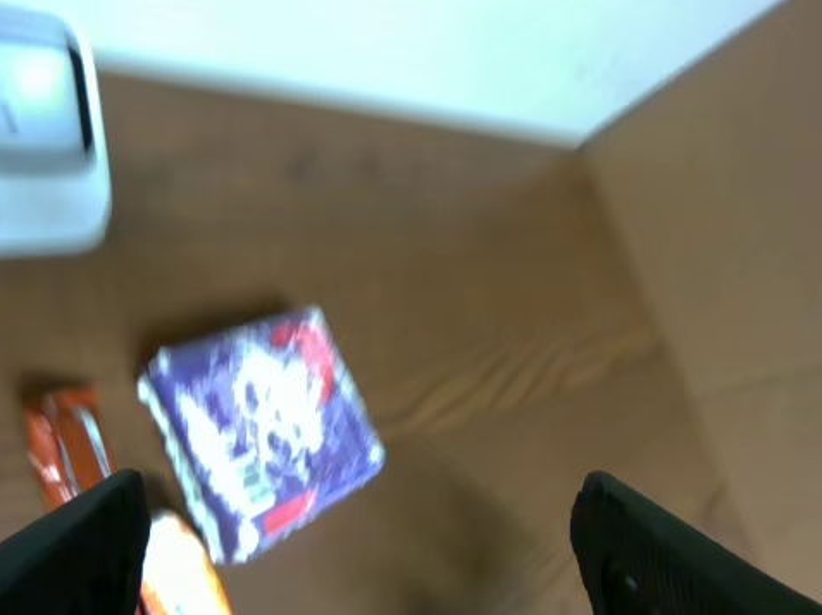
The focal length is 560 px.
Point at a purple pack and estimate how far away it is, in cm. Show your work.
Location: (247, 391)
Edge pixels: (222, 335), (305, 522)
Span in the image = sqrt((305 - 222)^2 + (522 - 335)^2) = 205 px
True span: about 12.8 cm
Distance from the camera = focal length * true span / span in the image = 560 * 12.8 / 205 = 35.0 cm
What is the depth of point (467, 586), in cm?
45.7
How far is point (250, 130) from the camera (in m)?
0.500
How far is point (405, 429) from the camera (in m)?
0.479
